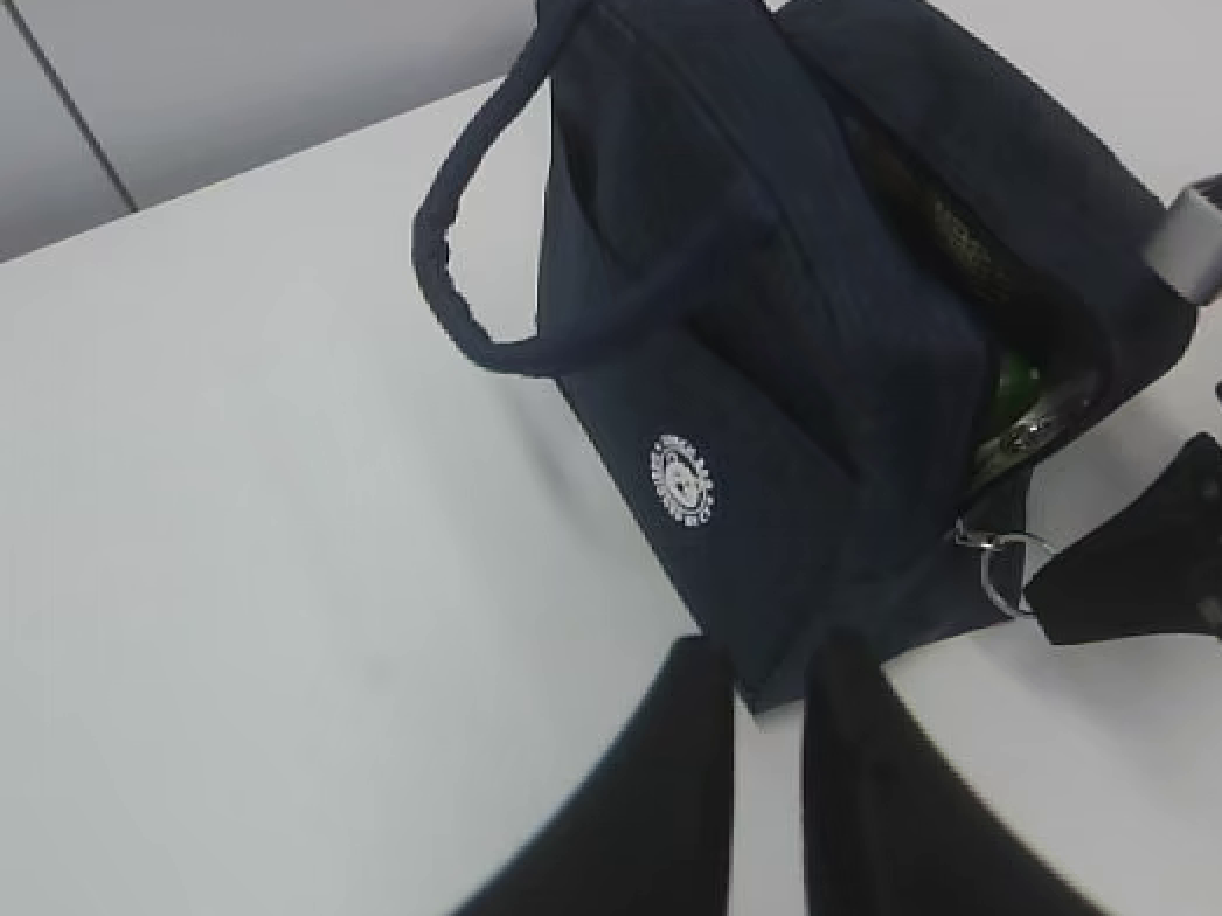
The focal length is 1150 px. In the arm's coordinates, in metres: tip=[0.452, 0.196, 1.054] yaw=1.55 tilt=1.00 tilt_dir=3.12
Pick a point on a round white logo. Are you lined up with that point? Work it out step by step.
Round white logo: at (683, 480)
Going straight down, the gripper lands: below the picture
Offset right in the picture ≈ -0.025 m
Offset up in the picture ≈ 0.172 m
Picture right, in the arm's axes = (cos(yaw), sin(yaw)) = (cos(1.55), sin(1.55)) = (0.021, 1.000)
Picture up, in the arm's axes = (-sin(yaw), cos(yaw)) = (-1.000, 0.021)
Move = offset right · picture right + offset up · picture up = -0.025 · (0.021, 1.000) + 0.172 · (-1.000, 0.021) = (-0.173, -0.021) m
Goal = tip + move = (0.452, 0.196) + (-0.173, -0.021) = (0.279, 0.175) m
Distance to move = √((-0.173)² + (-0.021)²) = 0.174 m
Lined up (within 0.02 m)? 0.174 ≥ 0.02, so no
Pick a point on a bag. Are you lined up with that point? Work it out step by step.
Bag: at (751, 358)
Going straight down, the gripper lands: below the picture
Offset right in the picture ≈ -0.003 m
Offset up in the picture ≈ 0.170 m
Picture right, in the arm's axes = (cos(yaw), sin(yaw)) = (cos(1.55), sin(1.55)) = (0.021, 1.000)
Picture up, in the arm's axes = (-sin(yaw), cos(yaw)) = (-1.000, 0.021)
Move = offset right · picture right + offset up · picture up = -0.003 · (0.021, 1.000) + 0.170 · (-1.000, 0.021) = (-0.170, 0.001) m
Goal = tip + move = (0.452, 0.196) + (-0.170, 0.001) = (0.282, 0.197) m
Distance to move = √((-0.170)² + 0.001²) = 0.170 m
Lined up (within 0.02 m)? 0.170 ≥ 0.02, so no
